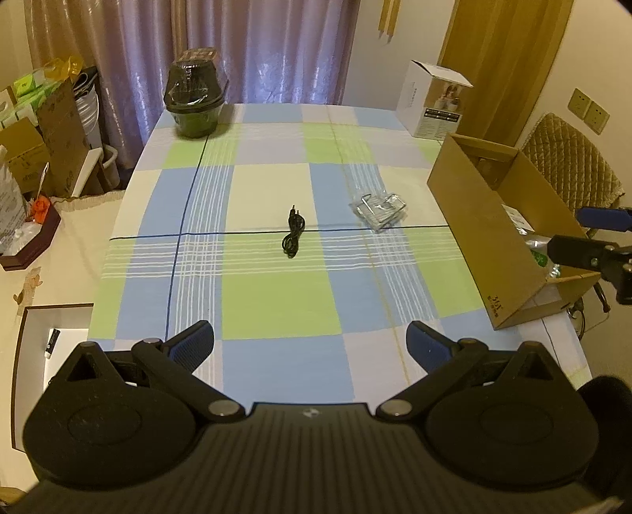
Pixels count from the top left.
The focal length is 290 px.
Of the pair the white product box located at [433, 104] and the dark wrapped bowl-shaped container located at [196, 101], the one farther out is the white product box.
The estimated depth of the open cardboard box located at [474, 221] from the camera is 422 millimeters.
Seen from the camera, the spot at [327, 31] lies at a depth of 1192 millimeters.
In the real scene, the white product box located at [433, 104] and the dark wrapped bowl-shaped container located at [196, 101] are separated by 541 millimeters, point to point.
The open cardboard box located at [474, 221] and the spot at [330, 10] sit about 1343 millimeters from each other.
